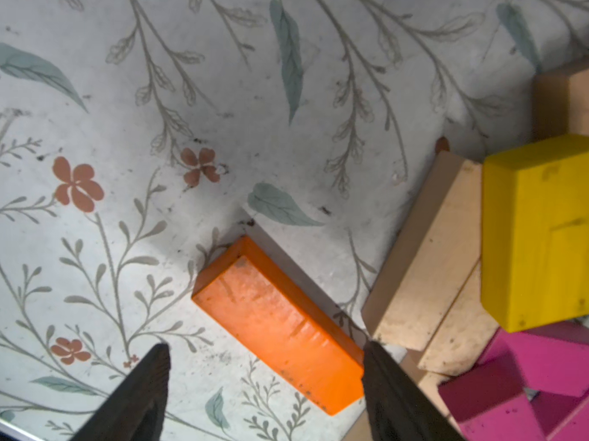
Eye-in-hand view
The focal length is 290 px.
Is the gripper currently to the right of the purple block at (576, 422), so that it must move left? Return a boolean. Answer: False
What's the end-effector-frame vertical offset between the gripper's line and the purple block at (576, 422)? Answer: Down: 6.9 cm.
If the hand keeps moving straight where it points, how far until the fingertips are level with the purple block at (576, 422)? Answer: Around 1.6 cm.
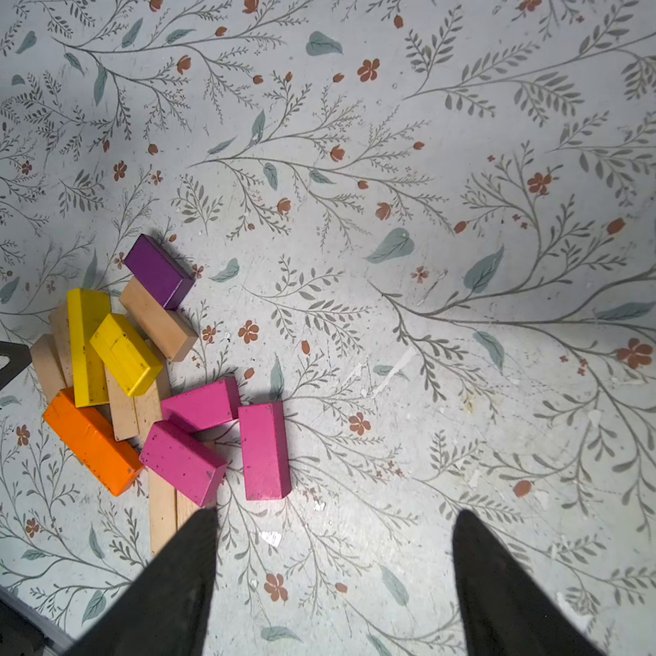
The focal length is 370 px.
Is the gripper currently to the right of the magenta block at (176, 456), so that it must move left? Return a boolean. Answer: True
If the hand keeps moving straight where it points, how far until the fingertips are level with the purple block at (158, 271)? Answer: Around 21.9 cm.
